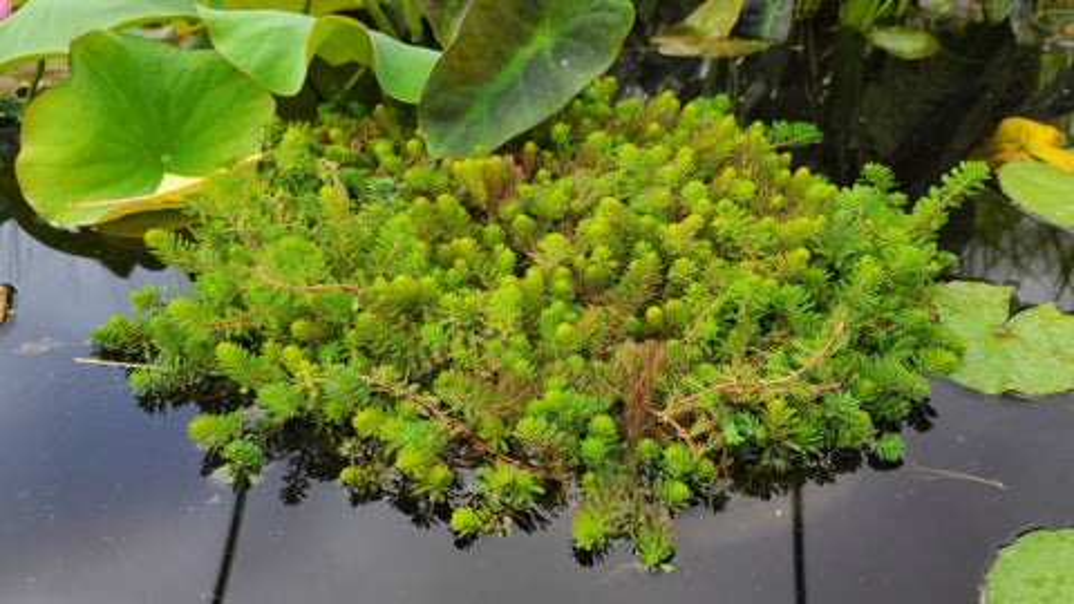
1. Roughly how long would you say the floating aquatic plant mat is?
75.4 centimetres
